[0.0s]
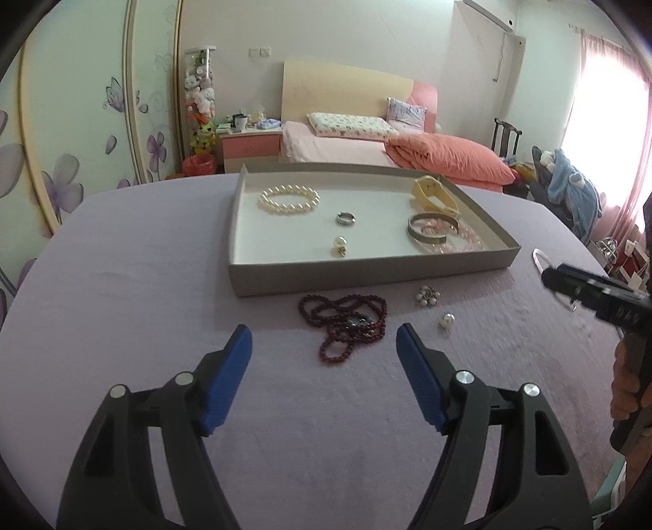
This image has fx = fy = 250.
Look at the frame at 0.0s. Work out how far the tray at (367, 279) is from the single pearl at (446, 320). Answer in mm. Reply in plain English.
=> In the real scene, the tray at (367, 279) and the single pearl at (446, 320) are separated by 78 mm, point to point.
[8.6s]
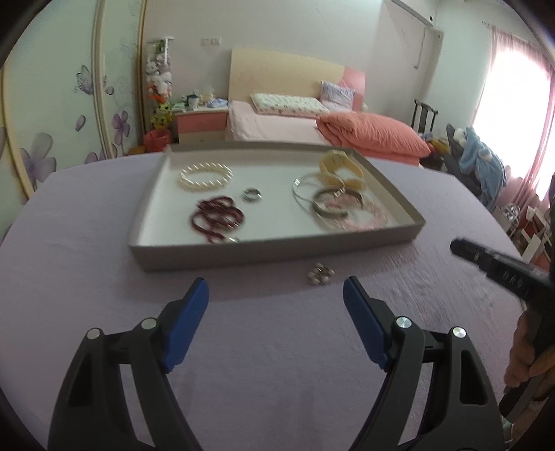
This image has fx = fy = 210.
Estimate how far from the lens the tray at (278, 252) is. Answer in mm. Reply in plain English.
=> Along the camera's viewing axis, the tray at (278, 252) is 185 mm out.
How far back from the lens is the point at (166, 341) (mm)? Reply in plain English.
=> From where the picture was taken, the point at (166, 341) is about 64 mm away.
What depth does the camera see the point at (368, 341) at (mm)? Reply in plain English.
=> The point at (368, 341) lies at roughly 76 mm from the camera.
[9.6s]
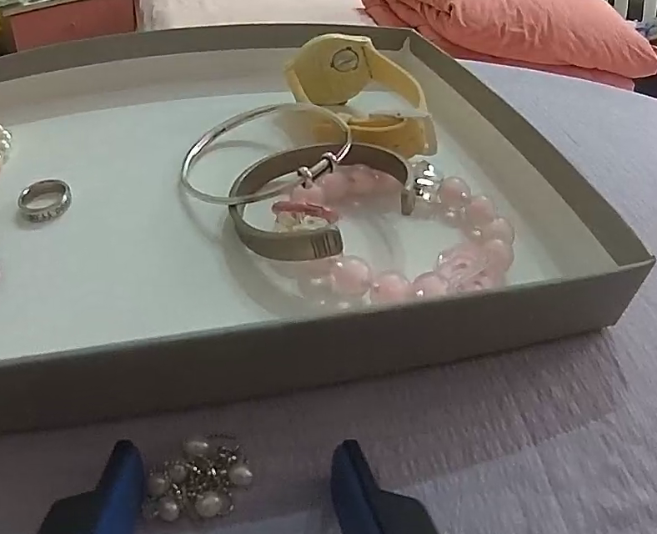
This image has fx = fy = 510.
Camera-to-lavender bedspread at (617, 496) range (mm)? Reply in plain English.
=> From where the picture was taken, the lavender bedspread at (617, 496) is about 129 mm away.
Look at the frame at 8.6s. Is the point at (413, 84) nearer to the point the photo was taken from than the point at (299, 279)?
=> no
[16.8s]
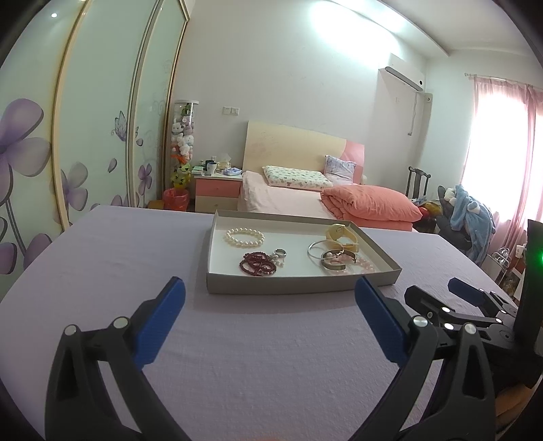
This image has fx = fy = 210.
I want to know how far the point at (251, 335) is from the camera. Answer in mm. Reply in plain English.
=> As far as I can tell, the point at (251, 335) is 211 mm from the camera.
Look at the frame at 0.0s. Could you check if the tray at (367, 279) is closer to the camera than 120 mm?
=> no
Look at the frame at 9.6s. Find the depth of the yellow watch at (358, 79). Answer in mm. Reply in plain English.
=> The yellow watch at (358, 79) is at a depth of 253 mm.
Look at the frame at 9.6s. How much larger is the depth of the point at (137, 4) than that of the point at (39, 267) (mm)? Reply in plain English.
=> Relative to the point at (39, 267), the point at (137, 4) is further back by 1371 mm.
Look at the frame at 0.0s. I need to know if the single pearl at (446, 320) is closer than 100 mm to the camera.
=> no
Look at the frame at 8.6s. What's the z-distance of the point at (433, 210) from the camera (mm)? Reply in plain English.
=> Measured from the camera, the point at (433, 210) is 323 mm away.
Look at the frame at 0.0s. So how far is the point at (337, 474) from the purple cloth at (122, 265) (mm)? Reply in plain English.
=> The distance of the point at (337, 474) from the purple cloth at (122, 265) is about 268 mm.
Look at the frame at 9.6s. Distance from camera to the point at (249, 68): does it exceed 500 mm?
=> no
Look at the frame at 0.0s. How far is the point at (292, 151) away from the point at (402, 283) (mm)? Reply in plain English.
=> Straight-line distance, the point at (292, 151) to the point at (402, 283): 1409 mm.
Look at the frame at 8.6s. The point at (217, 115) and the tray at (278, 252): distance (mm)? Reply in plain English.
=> The distance of the point at (217, 115) from the tray at (278, 252) is about 1797 mm.
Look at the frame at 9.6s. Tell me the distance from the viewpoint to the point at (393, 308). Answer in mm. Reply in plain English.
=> The camera is separated from the point at (393, 308) by 120 mm.
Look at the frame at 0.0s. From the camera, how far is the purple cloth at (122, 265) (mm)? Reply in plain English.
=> Looking through the camera, the purple cloth at (122, 265) is about 201 mm away.
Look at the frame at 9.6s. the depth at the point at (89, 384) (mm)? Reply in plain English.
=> From the lens, the point at (89, 384) is about 107 mm away.
